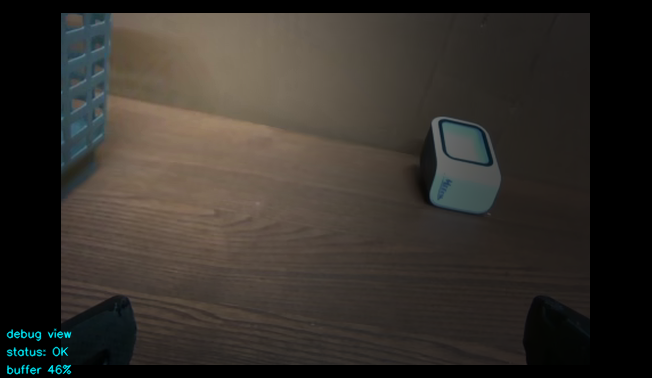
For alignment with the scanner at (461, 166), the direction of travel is right.
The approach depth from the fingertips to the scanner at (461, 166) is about 37.0 cm.
